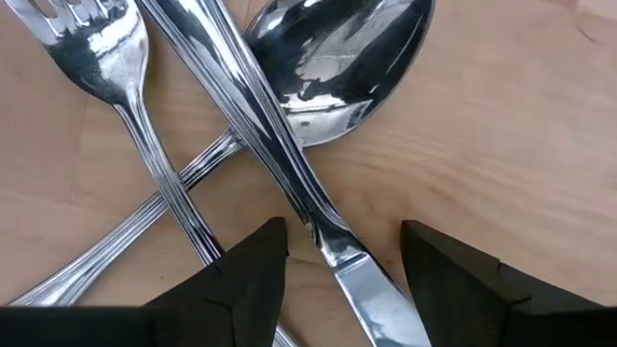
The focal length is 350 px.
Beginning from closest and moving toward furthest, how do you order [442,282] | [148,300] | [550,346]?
[550,346] < [442,282] < [148,300]

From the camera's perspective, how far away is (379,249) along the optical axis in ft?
0.332

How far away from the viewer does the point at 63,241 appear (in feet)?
0.319

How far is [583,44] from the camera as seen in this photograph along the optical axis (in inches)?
3.74

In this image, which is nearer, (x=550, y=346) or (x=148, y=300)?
(x=550, y=346)

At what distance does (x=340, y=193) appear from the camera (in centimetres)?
9.7

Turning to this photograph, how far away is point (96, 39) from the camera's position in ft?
0.276

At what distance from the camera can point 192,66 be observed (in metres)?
0.086

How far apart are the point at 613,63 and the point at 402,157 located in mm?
65

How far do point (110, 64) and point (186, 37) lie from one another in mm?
20

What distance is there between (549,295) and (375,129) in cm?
5.3

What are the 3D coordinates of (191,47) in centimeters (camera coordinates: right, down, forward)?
(-2.8, -3.0, 8.5)

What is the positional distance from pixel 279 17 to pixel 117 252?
0.077 m

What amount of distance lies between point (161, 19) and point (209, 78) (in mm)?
18

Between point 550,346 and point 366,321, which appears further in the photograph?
point 366,321

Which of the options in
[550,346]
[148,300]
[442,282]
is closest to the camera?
[550,346]

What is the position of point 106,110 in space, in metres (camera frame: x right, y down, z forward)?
(-0.052, -0.016, 0.090)

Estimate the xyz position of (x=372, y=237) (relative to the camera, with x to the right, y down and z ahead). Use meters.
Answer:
(0.018, 0.018, 0.100)

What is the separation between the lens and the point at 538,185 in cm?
10.2

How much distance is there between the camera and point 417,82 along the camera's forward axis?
9.2cm

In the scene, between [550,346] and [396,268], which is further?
[396,268]

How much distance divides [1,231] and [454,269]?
119mm

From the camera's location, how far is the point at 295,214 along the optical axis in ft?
0.320
